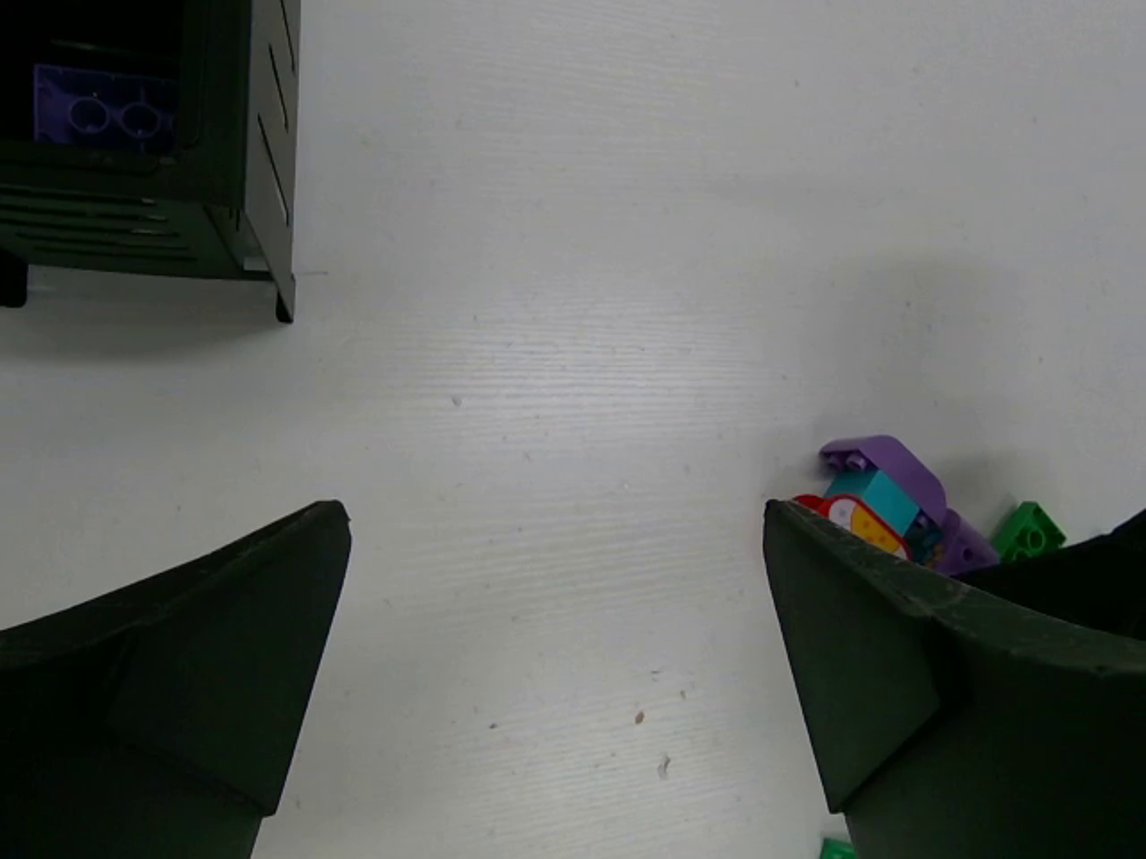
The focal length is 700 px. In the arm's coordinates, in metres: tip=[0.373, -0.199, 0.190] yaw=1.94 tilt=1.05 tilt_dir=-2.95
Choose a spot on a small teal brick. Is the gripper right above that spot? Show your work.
Small teal brick: pixel (872, 487)
Spot straight below the gripper: (451, 524)
Gap right in the image ≈ 0.202 m
Gap up in the image ≈ 0.017 m
Image right, in the arm's axes = (cos(yaw), sin(yaw)) = (cos(1.94), sin(1.94)) = (-0.361, 0.933)
Image up, in the arm's axes = (-sin(yaw), cos(yaw)) = (-0.933, -0.361)
Move = gap right * image right + gap up * image up = 0.202 * (-0.361, 0.933) + 0.017 * (-0.933, -0.361) = (-0.089, 0.182) m
Goal = tip + move = (0.373, -0.199) + (-0.089, 0.182) = (0.284, -0.017) m
Length of the move = sqrt((-0.089)^2 + 0.182^2) = 0.203 m
Lined up (within 0.02 m)? 0.203 >= 0.02, so no
